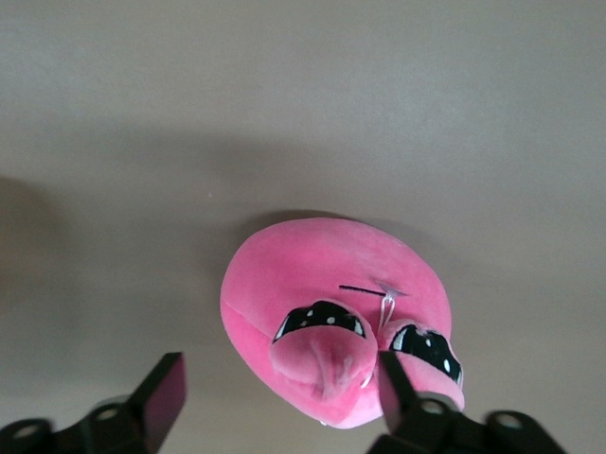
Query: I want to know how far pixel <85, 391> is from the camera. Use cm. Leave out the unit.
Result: 41.3
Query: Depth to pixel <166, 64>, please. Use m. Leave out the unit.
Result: 0.318
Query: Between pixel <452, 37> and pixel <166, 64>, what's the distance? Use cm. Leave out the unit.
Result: 24.5
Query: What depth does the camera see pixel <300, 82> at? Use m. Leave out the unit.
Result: 0.318
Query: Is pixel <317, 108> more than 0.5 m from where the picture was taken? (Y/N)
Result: N
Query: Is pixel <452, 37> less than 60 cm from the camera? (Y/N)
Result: Y
